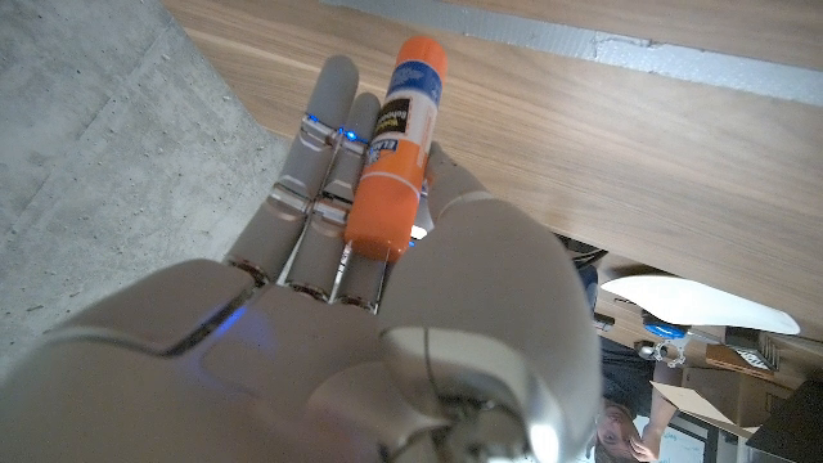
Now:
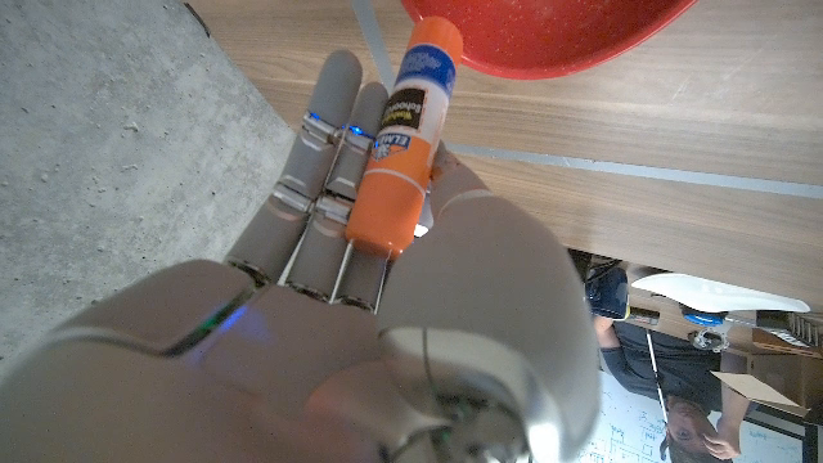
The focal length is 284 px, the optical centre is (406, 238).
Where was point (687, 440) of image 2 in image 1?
[613, 444]
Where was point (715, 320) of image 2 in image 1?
[676, 333]
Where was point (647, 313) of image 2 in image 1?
[602, 318]
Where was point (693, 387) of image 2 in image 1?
[625, 392]
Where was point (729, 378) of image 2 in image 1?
[668, 390]
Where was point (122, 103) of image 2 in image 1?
out of view
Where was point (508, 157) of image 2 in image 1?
[494, 34]
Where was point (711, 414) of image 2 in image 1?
[637, 419]
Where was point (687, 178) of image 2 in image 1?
[812, 94]
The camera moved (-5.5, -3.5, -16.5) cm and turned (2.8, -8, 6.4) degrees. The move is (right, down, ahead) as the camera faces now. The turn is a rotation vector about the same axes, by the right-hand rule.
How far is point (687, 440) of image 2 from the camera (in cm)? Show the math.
Match in image 1: (613, 444)
Lens distortion: small, but non-square pixels can throw off triangulation
Estimated depth ≈ 117.3 cm
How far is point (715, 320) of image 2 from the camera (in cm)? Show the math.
Match in image 1: (676, 333)
Lens distortion: small
With the camera's turn undone = (676, 333) rotated by (-2.8, 8, -6.4) degrees = (782, 327)
Disparity in x = 782 - 715 = 67 px
Pixels from centre = 782 - 406 = 376 px
Depth = (focal length · move right - pixels from centre · move ahead) / disparity = (284 · (-5.5) - 376 · (-16.5)) / 67 = (-1562 - (-6204)) / 67 = 4642 / 67 = 69.3 cm
